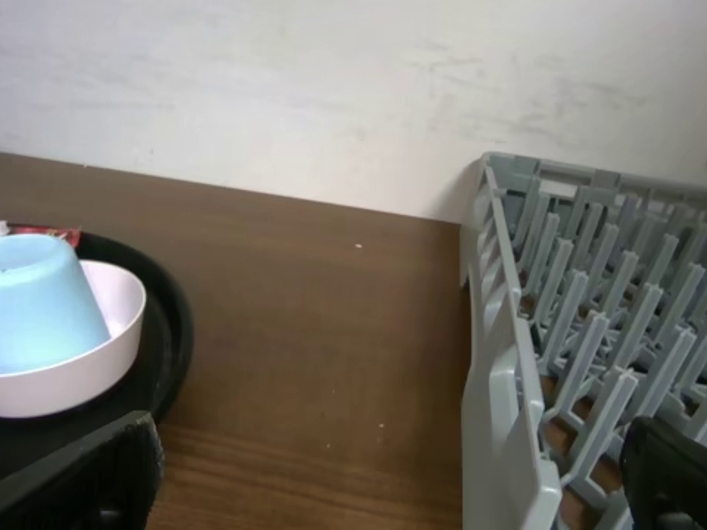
Pushed sideways the long way to the frame's border, which border does the cup hit, left or right?
Answer: right
Would the cup mostly fit inside a crop of the image's right half?
Answer: no
